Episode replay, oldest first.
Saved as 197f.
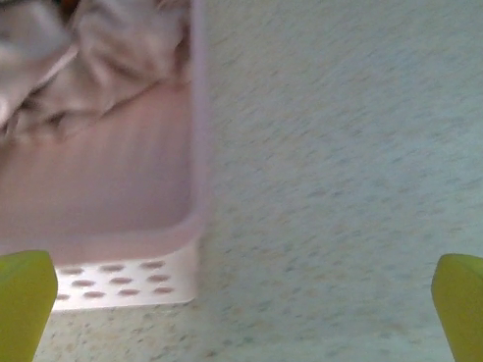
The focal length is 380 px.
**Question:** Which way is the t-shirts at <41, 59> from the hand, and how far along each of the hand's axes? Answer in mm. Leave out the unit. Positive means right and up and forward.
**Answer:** -115, +12, +141

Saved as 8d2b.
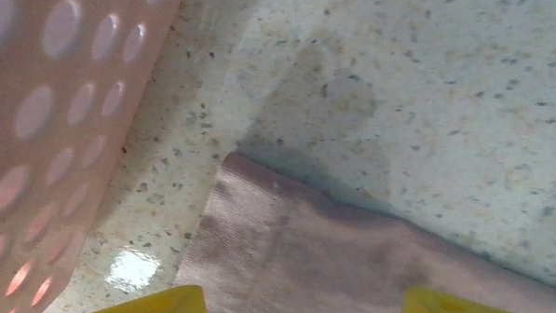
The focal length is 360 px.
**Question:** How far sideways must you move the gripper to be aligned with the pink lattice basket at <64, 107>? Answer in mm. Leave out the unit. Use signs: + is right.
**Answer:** -51

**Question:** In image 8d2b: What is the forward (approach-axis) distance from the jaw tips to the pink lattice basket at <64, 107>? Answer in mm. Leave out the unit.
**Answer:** 6

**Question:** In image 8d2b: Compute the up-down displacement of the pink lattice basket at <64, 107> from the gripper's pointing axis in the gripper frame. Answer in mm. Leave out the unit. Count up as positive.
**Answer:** +50

